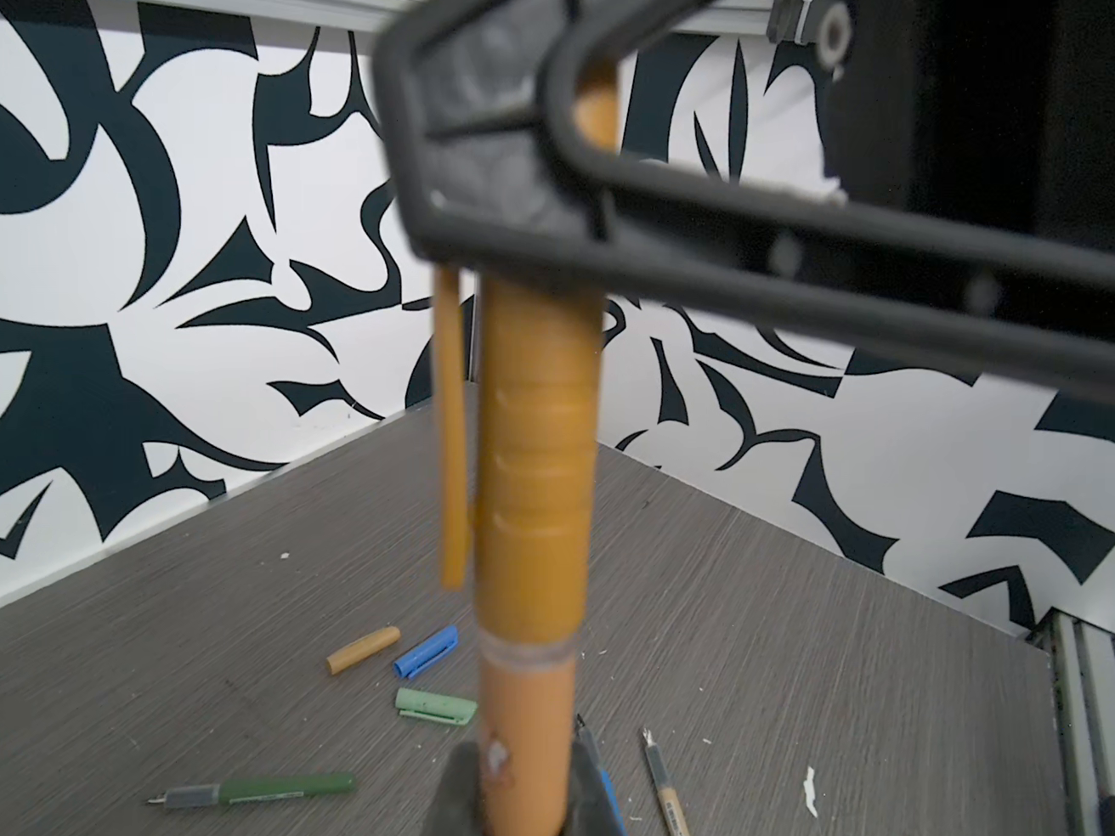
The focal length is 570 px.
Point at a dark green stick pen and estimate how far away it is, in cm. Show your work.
Position in the image: (252, 789)
Edges: (147, 799), (354, 781)
Apparent span = √((354 - 147)² + (799 - 781)²) = 208 px
True span ≈ 12.2 cm
Depth = focal length × true span / apparent span = 570 × 12.2 / 208 = 33.4 cm
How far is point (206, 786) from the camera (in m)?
0.35
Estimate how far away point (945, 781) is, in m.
0.41
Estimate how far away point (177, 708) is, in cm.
39.7
